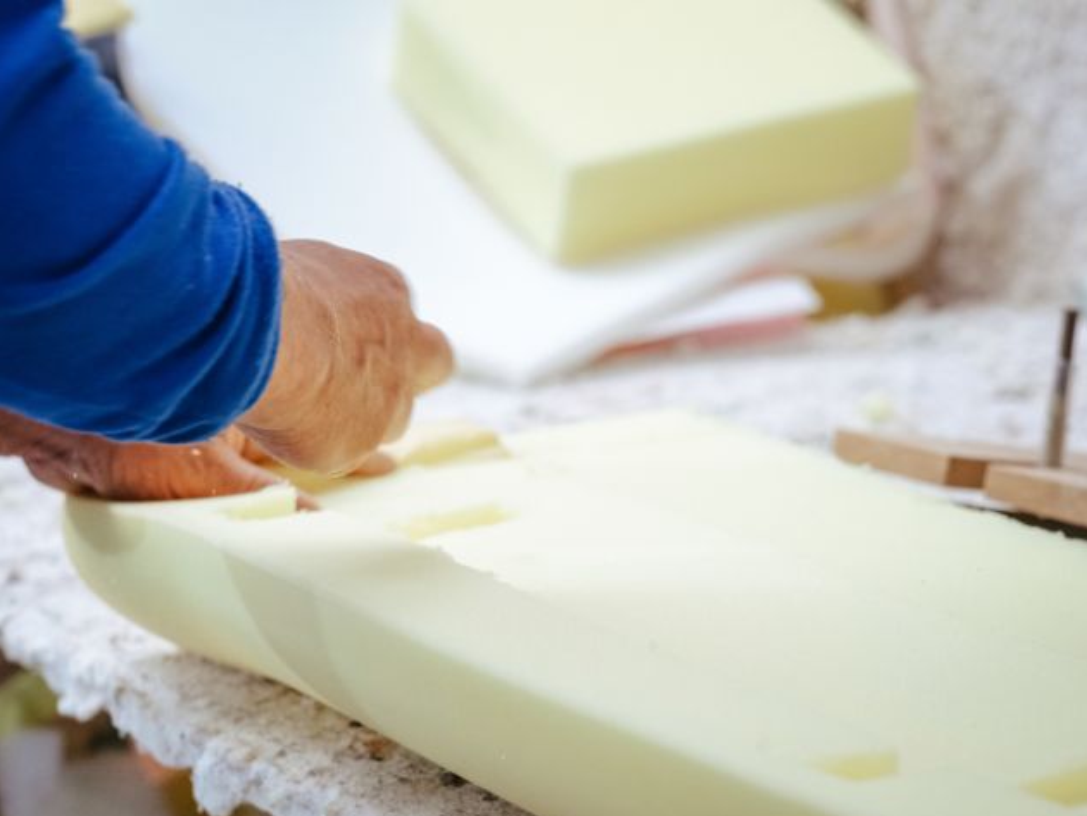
So which is further, pixel (107, 564) or the metal pin?
Answer: metal pin
Say which is more distant from the camera: pixel (64, 109) or the wooden slat at (927, 456).
Answer: wooden slat at (927, 456)
I'd like the distance from the camera to pixel (708, 797). I need it in cm.
Answer: 101
How far is pixel (685, 547) from me, looking through this camera? I need it in cm.
Answer: 122
Any idea how far the metal pin at (1061, 392) is from the wooden slat at (927, 456)? I need it in cm.
Answer: 10
